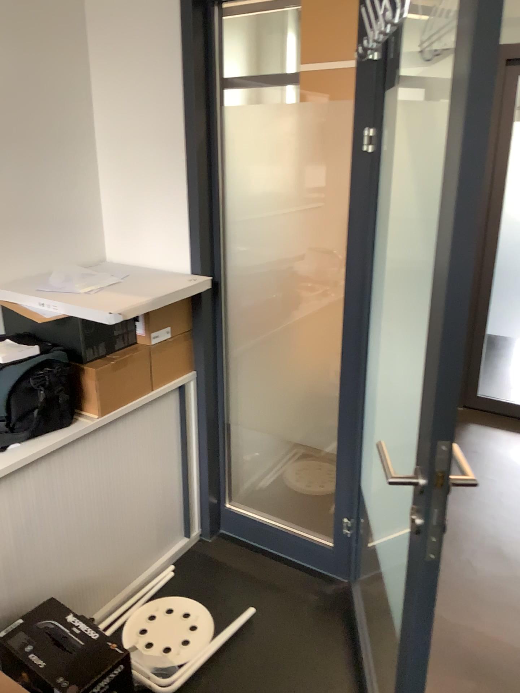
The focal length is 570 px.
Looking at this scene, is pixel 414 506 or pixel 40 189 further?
pixel 40 189

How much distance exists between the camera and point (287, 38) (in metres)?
3.04

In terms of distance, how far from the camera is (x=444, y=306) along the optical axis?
926 millimetres

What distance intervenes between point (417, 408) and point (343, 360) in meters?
0.96

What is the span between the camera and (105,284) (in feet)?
6.57

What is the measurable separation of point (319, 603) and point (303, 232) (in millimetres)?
1357

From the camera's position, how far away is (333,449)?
219cm

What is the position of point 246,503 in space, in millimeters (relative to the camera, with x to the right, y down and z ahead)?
(-59, 781, 2699)

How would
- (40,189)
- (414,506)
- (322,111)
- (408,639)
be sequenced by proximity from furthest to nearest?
(40,189) > (322,111) > (408,639) > (414,506)

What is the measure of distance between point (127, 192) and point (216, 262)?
1.49 feet

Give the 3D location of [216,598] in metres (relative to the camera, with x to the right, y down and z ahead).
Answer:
(-0.16, 0.97, 2.12)

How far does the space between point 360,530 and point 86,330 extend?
1.20 m

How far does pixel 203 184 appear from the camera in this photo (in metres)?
2.03

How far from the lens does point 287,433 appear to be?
2264mm

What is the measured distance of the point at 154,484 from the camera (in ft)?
7.21

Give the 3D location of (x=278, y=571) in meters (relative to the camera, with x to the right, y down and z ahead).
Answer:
(0.08, 0.93, 2.27)

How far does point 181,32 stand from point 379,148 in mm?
776

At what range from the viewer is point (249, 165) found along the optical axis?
80.1 inches

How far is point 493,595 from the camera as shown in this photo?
2.14 m

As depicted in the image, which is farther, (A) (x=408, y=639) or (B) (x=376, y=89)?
(B) (x=376, y=89)

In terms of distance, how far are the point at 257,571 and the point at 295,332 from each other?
3.19 feet

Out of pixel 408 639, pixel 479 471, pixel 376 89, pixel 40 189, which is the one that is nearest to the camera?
pixel 408 639

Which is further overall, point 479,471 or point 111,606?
point 479,471
